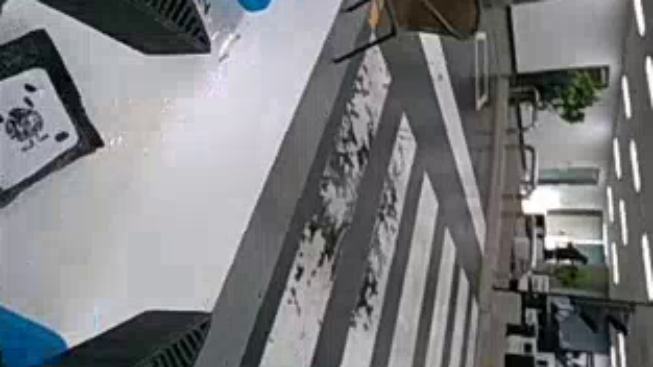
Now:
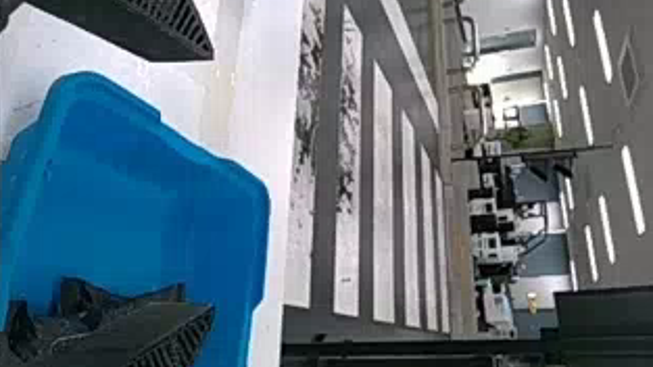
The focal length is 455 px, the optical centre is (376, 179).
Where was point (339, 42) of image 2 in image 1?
[389, 148]
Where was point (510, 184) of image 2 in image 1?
[554, 325]
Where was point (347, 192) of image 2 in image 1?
[367, 306]
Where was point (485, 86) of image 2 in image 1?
[539, 216]
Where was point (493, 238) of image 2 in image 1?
out of view
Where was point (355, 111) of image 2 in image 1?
[394, 220]
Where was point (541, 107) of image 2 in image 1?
[598, 248]
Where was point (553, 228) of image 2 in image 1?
out of view
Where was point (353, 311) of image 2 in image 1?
out of view
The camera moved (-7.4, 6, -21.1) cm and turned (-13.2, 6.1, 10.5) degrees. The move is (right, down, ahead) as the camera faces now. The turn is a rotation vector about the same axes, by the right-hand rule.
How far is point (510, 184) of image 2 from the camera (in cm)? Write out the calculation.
Same point in image 1: (554, 325)
Lens distortion: small
With the camera's turn undone = (554, 325) rotated by (13.2, -6.1, -10.5) degrees = (507, 185)
Parallax in x = 507 - 510 = -3 px, too small to triangulate
Depth by eye ≈ 1036.3 cm
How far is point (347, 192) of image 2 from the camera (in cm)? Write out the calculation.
Same point in image 1: (367, 306)
Lens distortion: small
With the camera's turn undone = (367, 306) rotated by (13.2, -6.1, -10.5) degrees = (333, 203)
Parallax in x = 333 - 347 = -14 px
Pixels from centre = 333 - 376 = -43 px
Depth = (focal length · move right - pixels from centre · move ahead) / parallax = (455 · (-7.4) - (-43) · (-21.1)) / (-14) = (-3367 - 907.3) / (-14) = -4274.3 / (-14) = 305.3 cm
